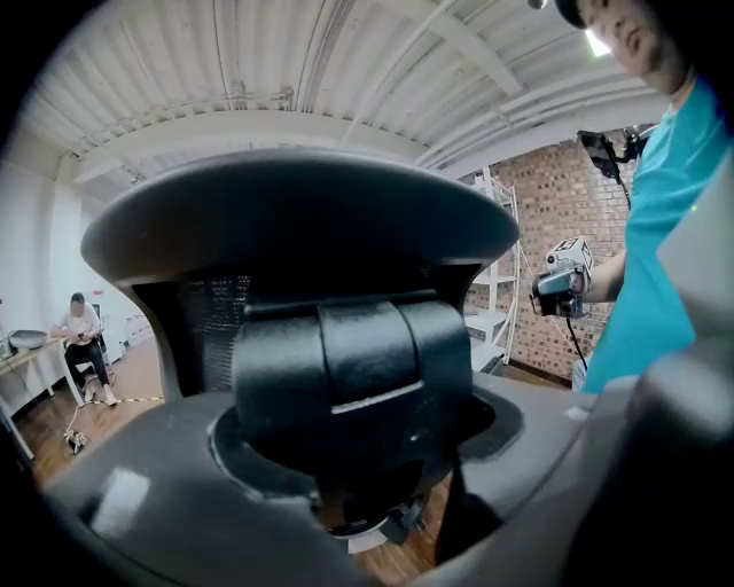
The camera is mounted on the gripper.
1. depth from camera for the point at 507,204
179.3 cm.
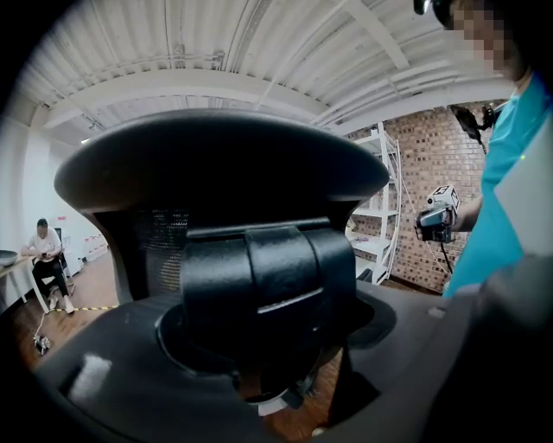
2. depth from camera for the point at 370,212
151.0 cm.
